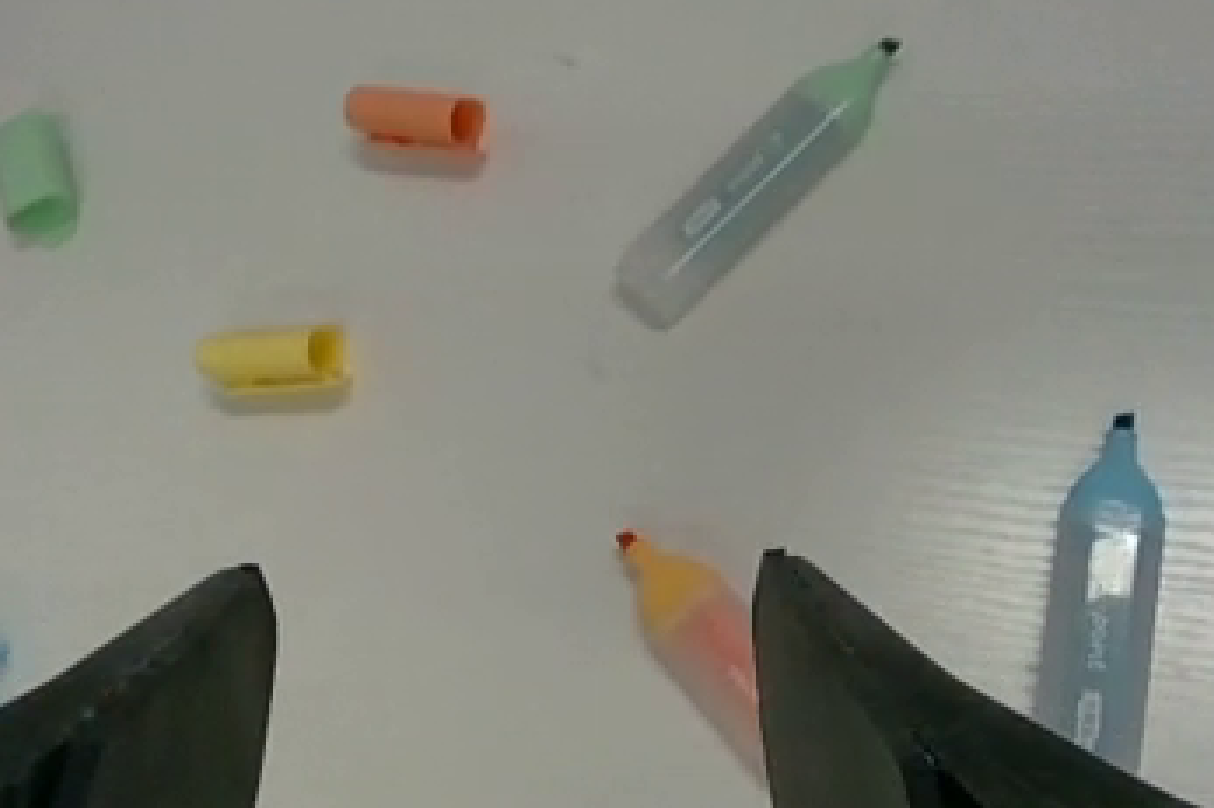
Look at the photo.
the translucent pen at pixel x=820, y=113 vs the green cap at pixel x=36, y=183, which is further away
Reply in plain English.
Measured from the camera, the farther of the translucent pen at pixel x=820, y=113 and the green cap at pixel x=36, y=183 is the green cap.
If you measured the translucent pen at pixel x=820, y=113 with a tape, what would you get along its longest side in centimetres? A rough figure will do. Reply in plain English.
The estimated length of the translucent pen at pixel x=820, y=113 is 11 cm.
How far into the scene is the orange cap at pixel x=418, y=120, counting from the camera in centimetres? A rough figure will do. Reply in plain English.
The distance from the camera to the orange cap at pixel x=418, y=120 is 42 cm.
